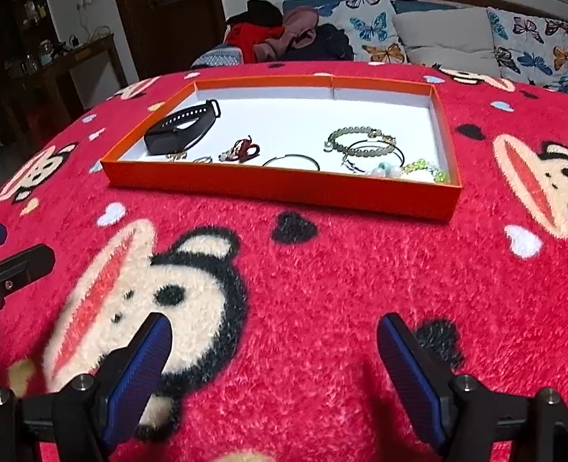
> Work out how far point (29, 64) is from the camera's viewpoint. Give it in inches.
about 65.9 in
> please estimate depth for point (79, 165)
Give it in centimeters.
about 33.7 cm
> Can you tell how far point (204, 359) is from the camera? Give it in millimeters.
about 149 mm
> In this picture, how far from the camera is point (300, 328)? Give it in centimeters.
about 15.6 cm
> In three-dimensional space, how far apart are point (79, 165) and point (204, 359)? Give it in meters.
about 0.323 m
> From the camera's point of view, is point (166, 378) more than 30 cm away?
no
